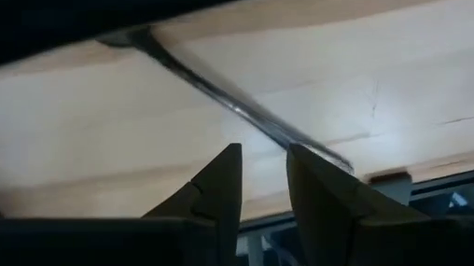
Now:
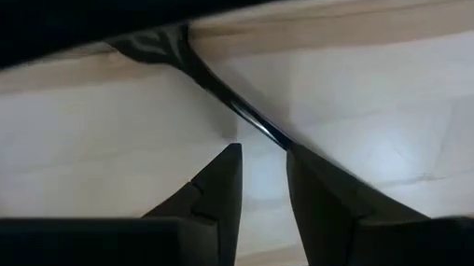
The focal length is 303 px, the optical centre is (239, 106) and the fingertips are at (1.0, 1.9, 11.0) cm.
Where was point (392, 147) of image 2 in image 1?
[332, 110]
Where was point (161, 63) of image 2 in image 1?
[129, 47]
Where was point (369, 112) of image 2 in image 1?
[309, 82]
